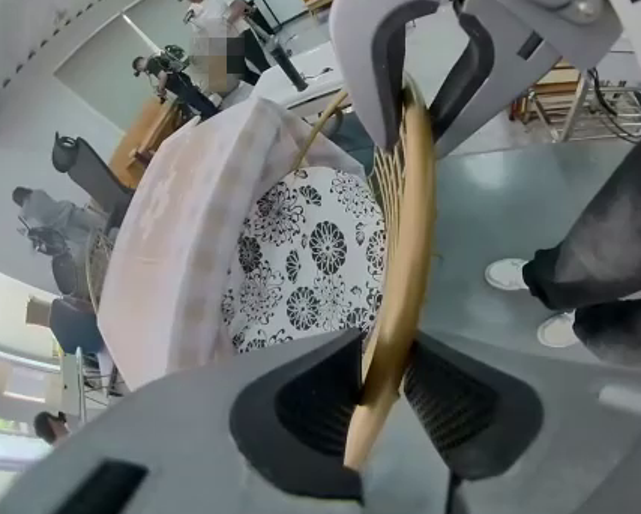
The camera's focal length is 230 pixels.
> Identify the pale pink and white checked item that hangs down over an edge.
It is a cloth draped over a table.
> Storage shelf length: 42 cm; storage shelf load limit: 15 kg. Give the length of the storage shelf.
42 cm
> Report the depth value at pixel (270, 199).
approximately 415 millimeters
> Compute the depth of the tablecloth at (189, 247) in camera coordinates.
approximately 345 millimeters
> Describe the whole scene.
A gripper holds the edge of a light brown wooden or woven object in a bright indoor room, close to a round surface with a black and white floral pattern and a pale checked cloth. Someone in dark trousers and white shoes stands on the right, and other people and pieces of furniture are in the background. The view is tilted, so the room appears turned on its side.
> How far do you reckon pixel (515, 197) is from the tablecloth at (189, 247)?
approximately 998 millimeters
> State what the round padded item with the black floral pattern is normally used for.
Sitting on or cushioning a seat
